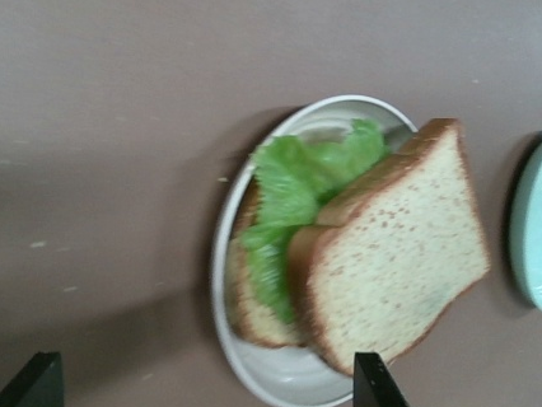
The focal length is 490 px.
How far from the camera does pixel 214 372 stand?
11.71 inches

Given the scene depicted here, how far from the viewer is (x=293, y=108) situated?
1.005ft

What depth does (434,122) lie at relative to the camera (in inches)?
12.13

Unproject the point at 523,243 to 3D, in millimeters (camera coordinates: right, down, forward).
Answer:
(240, 38, 486)

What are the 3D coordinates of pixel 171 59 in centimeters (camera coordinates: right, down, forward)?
(-5.2, -7.5, 24.9)

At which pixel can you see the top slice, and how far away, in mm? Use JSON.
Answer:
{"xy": [396, 253], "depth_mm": 287}

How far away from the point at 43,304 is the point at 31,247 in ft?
0.094

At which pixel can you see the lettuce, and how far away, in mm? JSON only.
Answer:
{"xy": [295, 197], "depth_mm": 268}

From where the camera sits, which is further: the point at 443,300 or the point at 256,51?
the point at 443,300

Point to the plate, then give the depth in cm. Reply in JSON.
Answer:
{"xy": [295, 377], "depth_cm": 32.4}

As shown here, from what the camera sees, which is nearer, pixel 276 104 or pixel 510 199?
pixel 276 104

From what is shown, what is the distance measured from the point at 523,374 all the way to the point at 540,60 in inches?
13.26

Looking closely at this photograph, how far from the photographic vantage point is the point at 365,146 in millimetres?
289

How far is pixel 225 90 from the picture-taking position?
10.75 inches

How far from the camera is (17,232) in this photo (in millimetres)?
215

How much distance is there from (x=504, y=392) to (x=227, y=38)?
1.575 ft

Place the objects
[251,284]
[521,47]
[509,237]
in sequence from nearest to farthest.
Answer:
1. [251,284]
2. [521,47]
3. [509,237]

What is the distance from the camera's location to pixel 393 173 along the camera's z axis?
0.909 ft

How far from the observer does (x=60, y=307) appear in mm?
233

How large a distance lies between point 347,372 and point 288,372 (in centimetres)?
5.3
